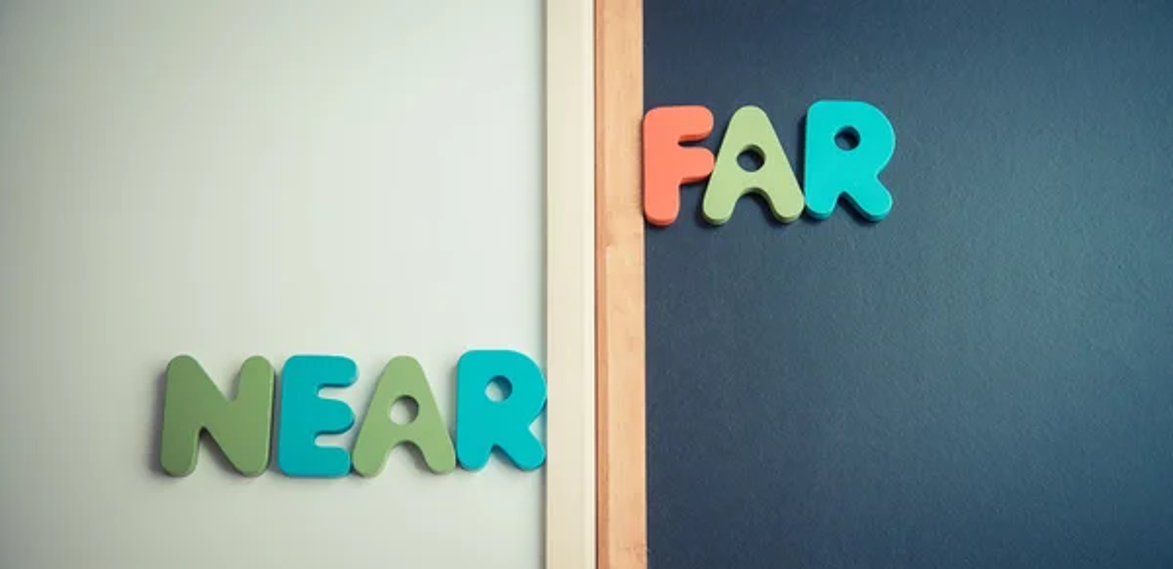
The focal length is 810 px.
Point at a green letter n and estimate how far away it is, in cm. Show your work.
Position in the image: (217, 417)
Edges: (163, 425), (272, 407)
Span in pixels = sqrt((272 - 163)^2 + (425 - 407)^2) = 110 px
True span: about 3.7 cm
Distance from the camera = focal length * true span / span in pixels = 810 * 3.7 / 110 = 27.2 cm
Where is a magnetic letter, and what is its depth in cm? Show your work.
Position in the image: (313, 415)
Edges: (309, 476), (319, 356)
Span in pixels = sqrt((319 - 309)^2 + (476 - 356)^2) = 120 px
True span: about 3.9 cm
Distance from the camera = focal length * true span / span in pixels = 810 * 3.9 / 120 = 26.3 cm
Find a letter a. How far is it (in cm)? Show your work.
Position in the image: (755, 180)
Edges: (749, 106), (775, 218)
Span in pixels = sqrt((775 - 749)^2 + (218 - 106)^2) = 115 px
True span: about 3.9 cm
Distance from the camera = focal length * true span / span in pixels = 810 * 3.9 / 115 = 27.5 cm
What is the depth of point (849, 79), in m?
0.29
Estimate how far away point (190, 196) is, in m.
0.29
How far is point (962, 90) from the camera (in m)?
0.29
